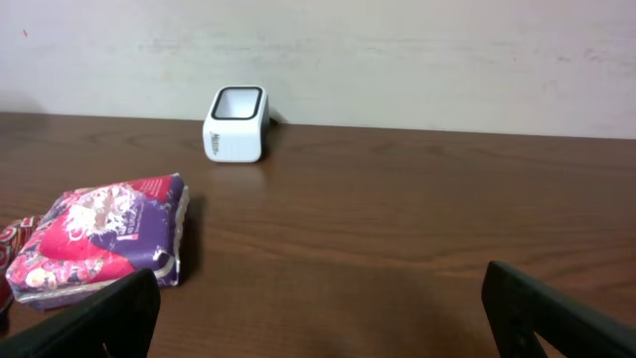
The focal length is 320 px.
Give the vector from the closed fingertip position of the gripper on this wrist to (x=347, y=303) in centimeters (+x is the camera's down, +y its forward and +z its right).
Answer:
(7.5, 18.6, 2.8)

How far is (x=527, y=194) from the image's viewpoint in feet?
1.35

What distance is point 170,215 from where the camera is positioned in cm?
30.9

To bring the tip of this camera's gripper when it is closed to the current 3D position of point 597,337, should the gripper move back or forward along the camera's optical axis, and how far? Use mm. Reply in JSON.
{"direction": "back", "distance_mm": 36}

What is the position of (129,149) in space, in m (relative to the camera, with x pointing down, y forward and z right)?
(-0.047, 0.541, -0.313)

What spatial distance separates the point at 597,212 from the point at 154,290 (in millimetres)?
479

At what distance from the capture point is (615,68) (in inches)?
19.40

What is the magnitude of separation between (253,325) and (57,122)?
656 mm

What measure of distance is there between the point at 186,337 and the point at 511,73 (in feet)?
1.88

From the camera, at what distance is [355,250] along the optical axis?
335mm

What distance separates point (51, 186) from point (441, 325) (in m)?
0.52

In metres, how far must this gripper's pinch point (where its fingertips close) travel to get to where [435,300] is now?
0.23

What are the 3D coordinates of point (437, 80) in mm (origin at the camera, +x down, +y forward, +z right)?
(-162, 535, 204)

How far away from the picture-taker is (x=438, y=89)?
1.778 ft

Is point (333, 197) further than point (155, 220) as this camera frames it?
Yes

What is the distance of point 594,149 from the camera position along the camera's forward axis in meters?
0.51

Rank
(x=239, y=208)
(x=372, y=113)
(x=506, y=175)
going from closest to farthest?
(x=239, y=208), (x=506, y=175), (x=372, y=113)

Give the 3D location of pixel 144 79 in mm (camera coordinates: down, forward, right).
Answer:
(-187, 609, -324)

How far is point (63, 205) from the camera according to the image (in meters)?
0.31

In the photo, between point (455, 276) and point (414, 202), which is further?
point (414, 202)

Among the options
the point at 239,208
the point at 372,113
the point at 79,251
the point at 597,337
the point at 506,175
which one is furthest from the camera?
the point at 372,113

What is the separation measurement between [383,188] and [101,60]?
57.3 centimetres

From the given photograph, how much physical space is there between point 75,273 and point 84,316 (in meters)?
0.24

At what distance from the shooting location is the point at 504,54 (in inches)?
19.74

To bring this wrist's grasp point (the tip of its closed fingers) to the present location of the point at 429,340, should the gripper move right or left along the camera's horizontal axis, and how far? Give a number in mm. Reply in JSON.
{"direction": "right", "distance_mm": 90}

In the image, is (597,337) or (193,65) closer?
(597,337)

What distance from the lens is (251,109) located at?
486 millimetres
